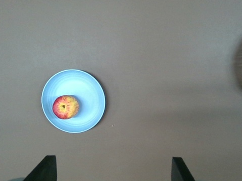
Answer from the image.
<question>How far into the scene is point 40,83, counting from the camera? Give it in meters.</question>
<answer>0.632 m</answer>
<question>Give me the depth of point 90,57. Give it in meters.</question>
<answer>0.614 m</answer>
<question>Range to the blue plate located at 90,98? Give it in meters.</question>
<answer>0.621 m</answer>
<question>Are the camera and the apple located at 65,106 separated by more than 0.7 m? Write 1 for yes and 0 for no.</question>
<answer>0</answer>
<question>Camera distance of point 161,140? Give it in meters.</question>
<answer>0.628 m</answer>
